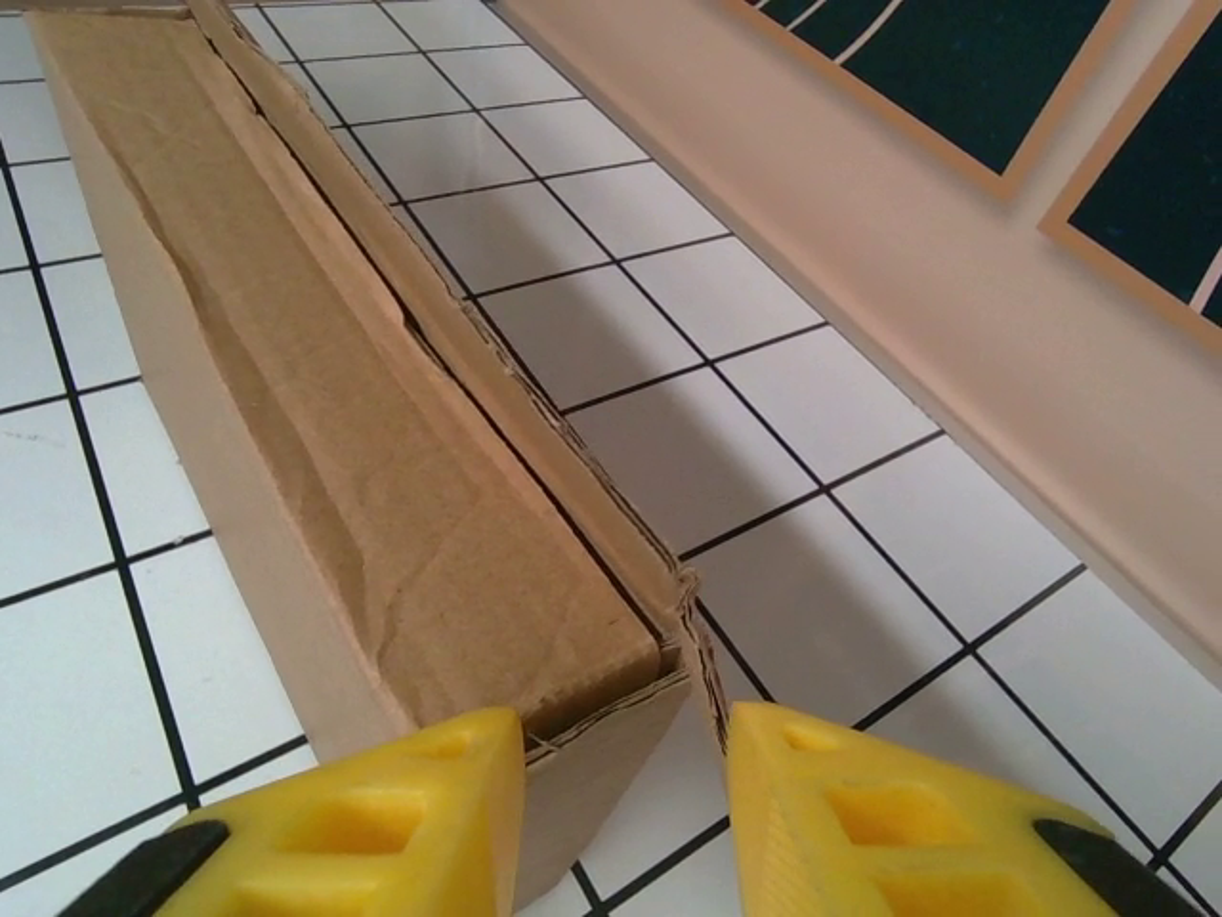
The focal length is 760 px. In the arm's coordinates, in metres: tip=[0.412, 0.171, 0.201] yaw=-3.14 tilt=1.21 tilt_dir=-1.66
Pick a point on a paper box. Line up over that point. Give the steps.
Paper box: pixel (344, 421)
Going straight down, the gripper lands: below the picture
Offset right in the picture ≈ -0.053 m
Offset up in the picture ≈ 0.077 m
Picture right, in the arm's axes = (cos(yaw), sin(yaw)) = (cos(-3.14), sin(-3.14)) = (-1.000, -0.002)
Picture up, in the arm's axes = (-sin(yaw), cos(yaw)) = (0.002, -1.000)
Move = offset right * picture right + offset up * picture up = -0.053 * (-1.000, -0.002) + 0.077 * (0.002, -1.000) = (0.053, -0.077) m
Target = tip + move = (0.412, 0.171) + (0.053, -0.077) = (0.465, 0.094) m
Length of the move = sqrt(0.053^2 + (-0.077)^2) = 0.093 m
Lined up to begin with (within 0.02 m)? 0.093 >= 0.02, so no
